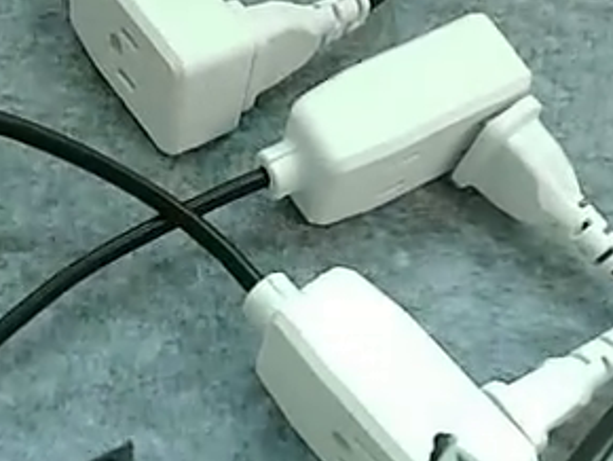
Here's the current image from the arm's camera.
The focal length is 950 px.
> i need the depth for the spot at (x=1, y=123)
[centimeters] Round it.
roughly 18cm
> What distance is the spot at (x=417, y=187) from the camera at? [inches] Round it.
roughly 9in
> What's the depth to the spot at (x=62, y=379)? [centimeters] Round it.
roughly 18cm
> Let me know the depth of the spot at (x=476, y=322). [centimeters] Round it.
roughly 20cm
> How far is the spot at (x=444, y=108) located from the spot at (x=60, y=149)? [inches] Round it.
roughly 3in
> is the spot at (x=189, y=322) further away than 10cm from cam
yep
